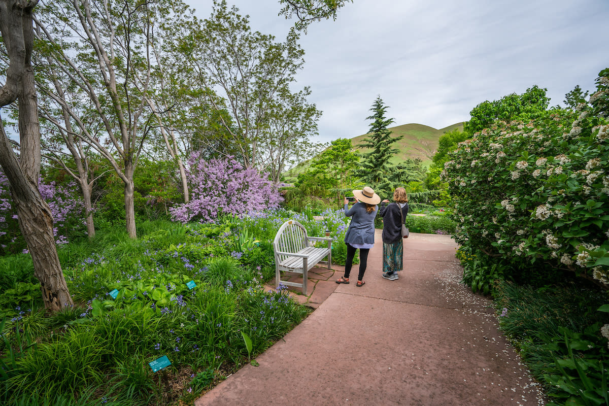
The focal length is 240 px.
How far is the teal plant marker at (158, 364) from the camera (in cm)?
202.3
